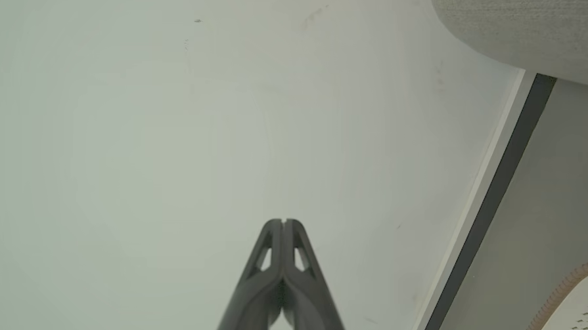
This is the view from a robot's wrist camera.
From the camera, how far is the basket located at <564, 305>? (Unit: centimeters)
Roughly 34.6 cm.
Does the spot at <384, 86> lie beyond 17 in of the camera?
Yes
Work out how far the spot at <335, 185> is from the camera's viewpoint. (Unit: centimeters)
It's 60.8 cm away.
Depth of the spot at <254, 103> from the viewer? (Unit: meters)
About 0.542 m.
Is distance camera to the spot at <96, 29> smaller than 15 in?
No
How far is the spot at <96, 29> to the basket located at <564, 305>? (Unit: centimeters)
Approximately 71.7 cm.
